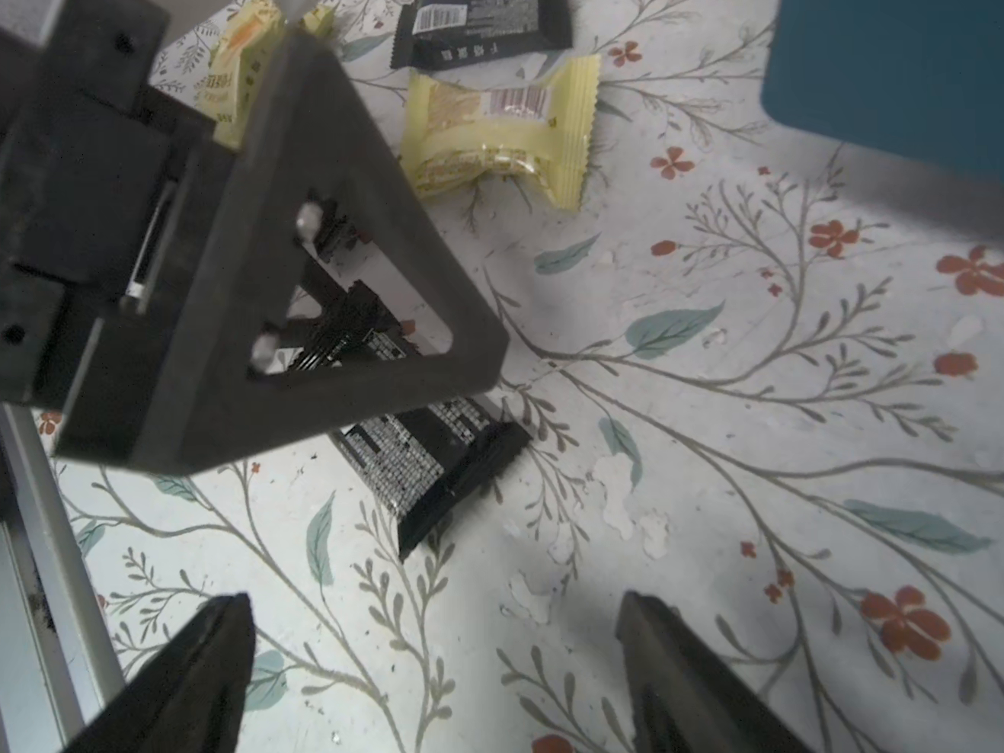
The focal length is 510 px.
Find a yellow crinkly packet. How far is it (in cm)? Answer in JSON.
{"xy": [518, 131], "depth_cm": 19.0}
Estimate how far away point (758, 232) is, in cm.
17.5
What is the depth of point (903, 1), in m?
0.08
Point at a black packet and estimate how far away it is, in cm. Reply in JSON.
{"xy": [477, 20], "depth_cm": 24.6}
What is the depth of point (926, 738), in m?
0.12
